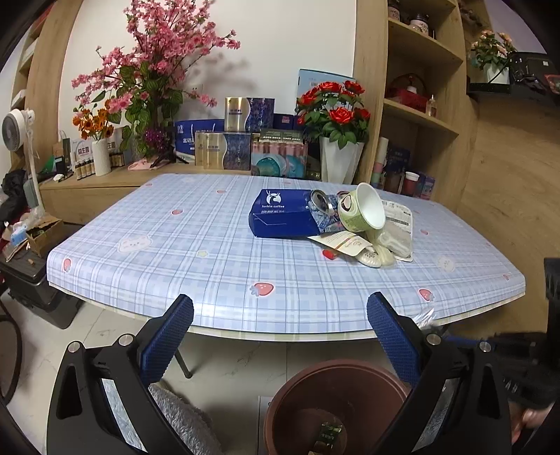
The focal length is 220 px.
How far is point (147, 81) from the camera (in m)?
0.663
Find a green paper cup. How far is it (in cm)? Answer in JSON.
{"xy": [354, 218], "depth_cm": 34.2}
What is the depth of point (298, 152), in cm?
71.7
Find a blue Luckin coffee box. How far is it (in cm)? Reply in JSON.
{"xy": [279, 214], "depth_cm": 36.4}
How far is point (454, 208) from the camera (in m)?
0.767
